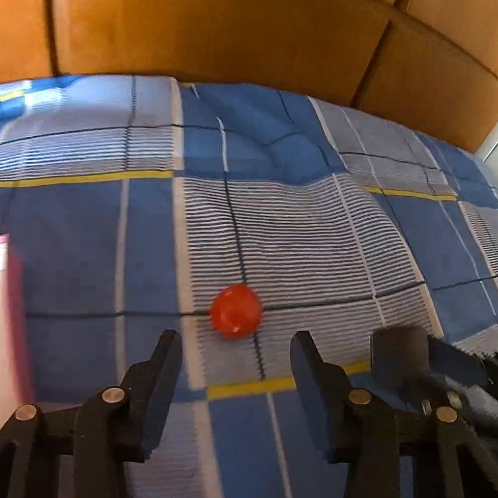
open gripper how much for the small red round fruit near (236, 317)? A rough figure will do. 3 cm.
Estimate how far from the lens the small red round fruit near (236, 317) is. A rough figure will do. 16 cm.
